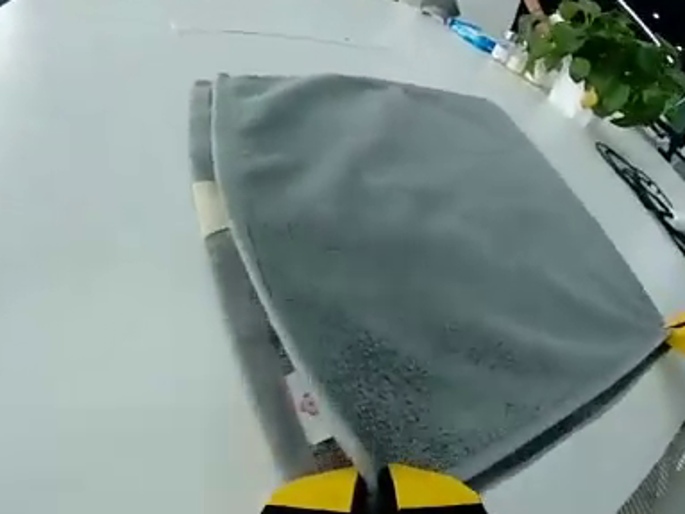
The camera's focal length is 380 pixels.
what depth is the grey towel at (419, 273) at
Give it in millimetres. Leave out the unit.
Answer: 188
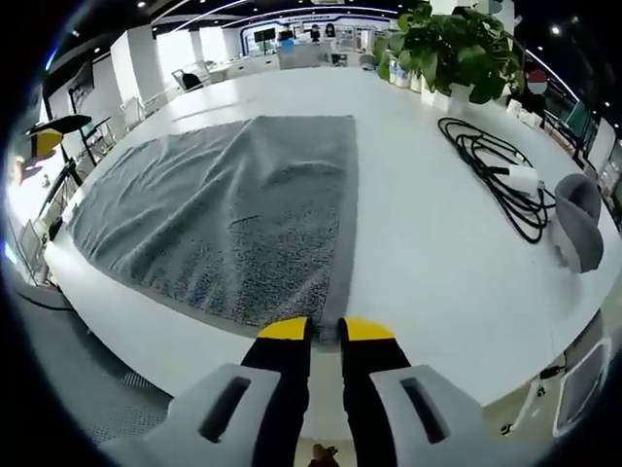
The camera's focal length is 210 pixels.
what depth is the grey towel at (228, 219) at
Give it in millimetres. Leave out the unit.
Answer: 178
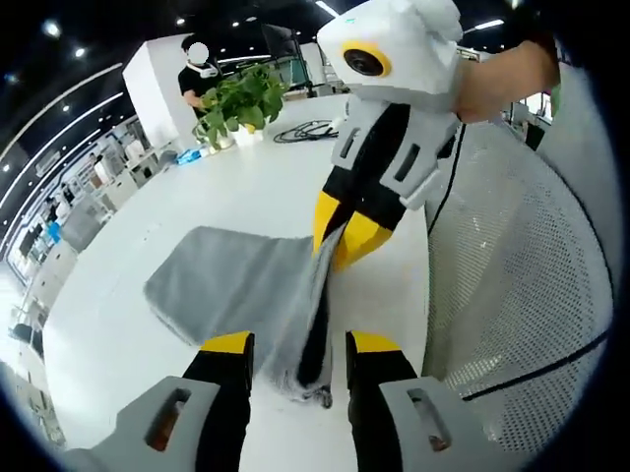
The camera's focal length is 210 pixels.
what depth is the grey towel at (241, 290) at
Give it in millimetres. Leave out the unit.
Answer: 250
